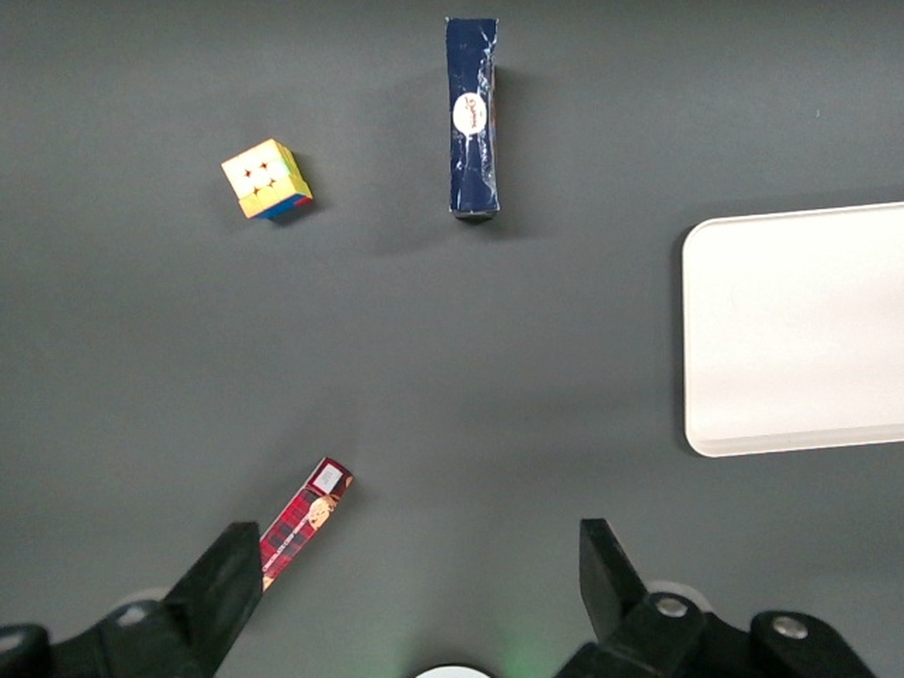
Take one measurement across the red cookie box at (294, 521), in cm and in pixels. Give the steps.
Actual size ≈ 3.9 cm
Endpoints: (282, 511), (312, 535)
Apparent size = √((312 − 282)² + (535 − 511)²) = 38 px
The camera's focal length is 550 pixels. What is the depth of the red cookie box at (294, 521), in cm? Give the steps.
Distance from the camera = focal length × actual size / apparent size = 550 × 3.9 / 38 = 56.4 cm
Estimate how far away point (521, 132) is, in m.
0.566
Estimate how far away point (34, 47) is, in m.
0.555
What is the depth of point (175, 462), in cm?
63.1
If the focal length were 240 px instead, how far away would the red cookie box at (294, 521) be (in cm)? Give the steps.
Distance from the camera = focal length × actual size / apparent size = 240 × 3.9 / 38 = 24.6 cm
